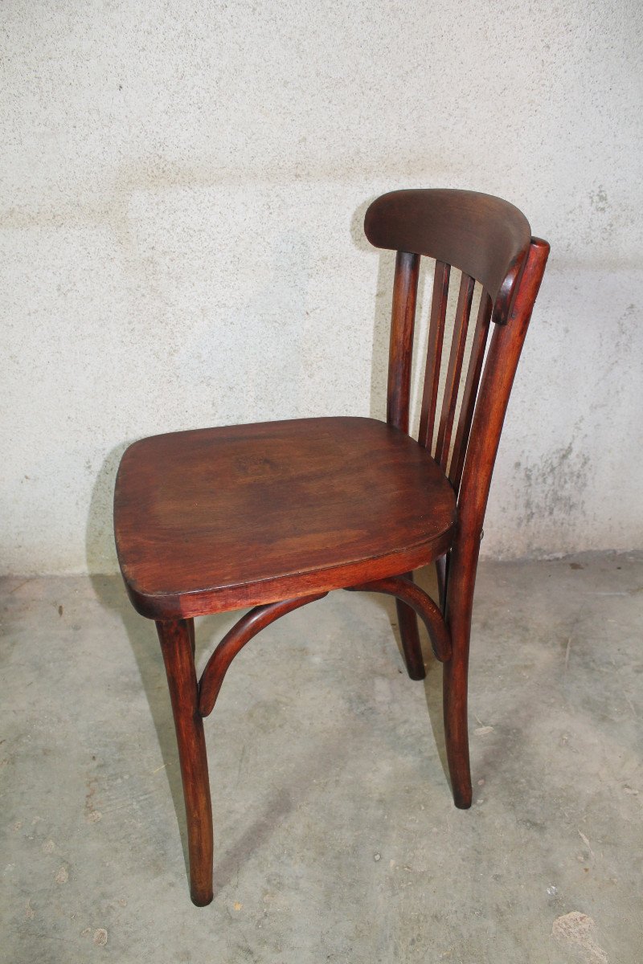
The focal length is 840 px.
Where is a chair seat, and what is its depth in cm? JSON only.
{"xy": [274, 512], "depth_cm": 106.8}
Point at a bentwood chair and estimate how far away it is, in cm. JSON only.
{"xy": [341, 488], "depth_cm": 112.0}
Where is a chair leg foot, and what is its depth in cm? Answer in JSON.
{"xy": [189, 753], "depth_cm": 104.1}
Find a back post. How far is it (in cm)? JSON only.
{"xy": [401, 415], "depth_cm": 133.3}
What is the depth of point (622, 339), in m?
1.633
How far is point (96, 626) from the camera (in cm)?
166.2
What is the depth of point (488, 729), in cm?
140.9
